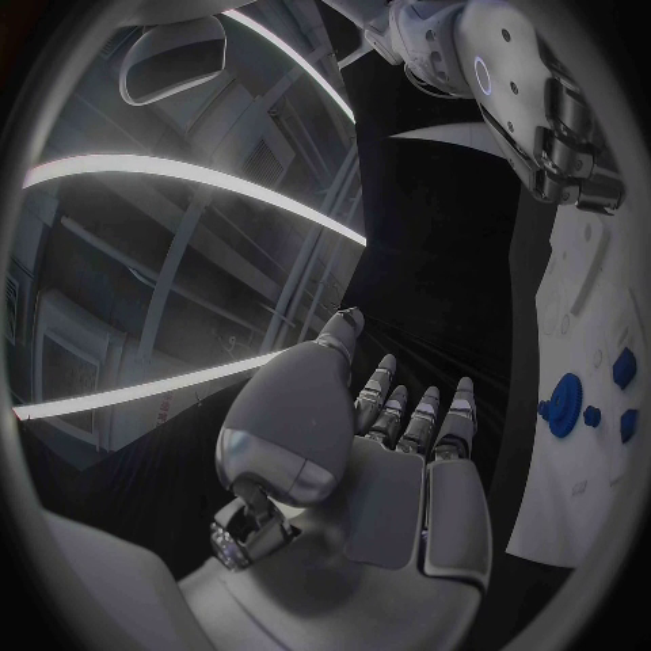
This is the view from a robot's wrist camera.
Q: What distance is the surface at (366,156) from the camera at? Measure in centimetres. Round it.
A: 129 centimetres
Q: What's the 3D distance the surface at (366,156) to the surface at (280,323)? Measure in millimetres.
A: 2136 millimetres
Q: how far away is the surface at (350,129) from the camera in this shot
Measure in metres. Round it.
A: 2.65 metres
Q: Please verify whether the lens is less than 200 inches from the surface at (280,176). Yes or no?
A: yes
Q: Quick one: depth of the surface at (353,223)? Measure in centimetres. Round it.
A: 267 centimetres
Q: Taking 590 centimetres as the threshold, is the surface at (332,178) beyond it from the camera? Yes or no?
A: no
